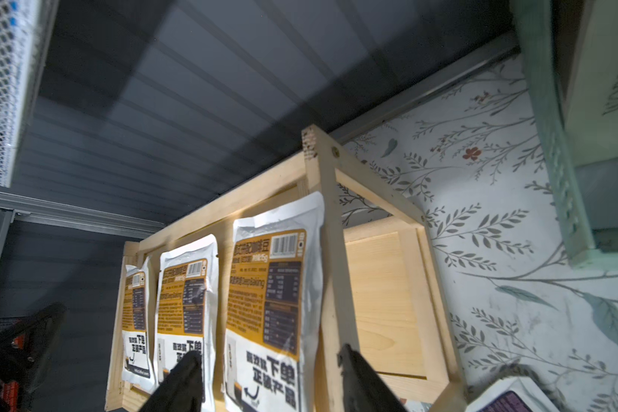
(1) From the tips of the fingers, how far is it to the bag @ (276, 270)? Give it in centimeters. Tell me briefly.
Solution: roughly 5.3 cm
